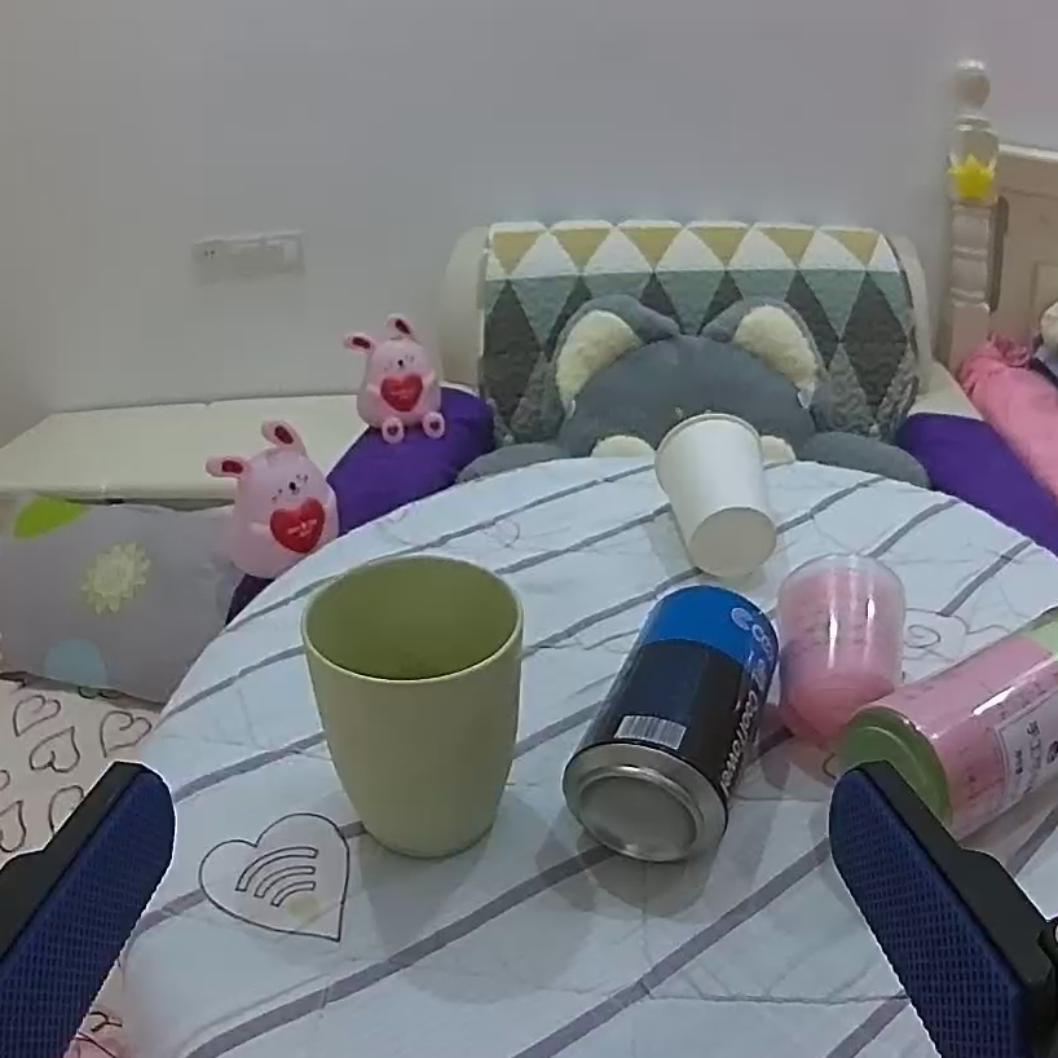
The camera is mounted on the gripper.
**Which is further into the scene, the blue can at [653, 771] or the green cup at [409, 643]?**
The green cup

**What would you say the width of the green cup at [409, 643] is in centimetres?**
Approx. 6.9 centimetres

**As seen in the photo, which lies farther from the camera: the white paper cup at [710, 467] or the pink plastic cup at [840, 607]?**
The white paper cup

**what depth is the grey cat plush at [631, 379] at
I need it in centimetres.**
Approx. 102.7 centimetres

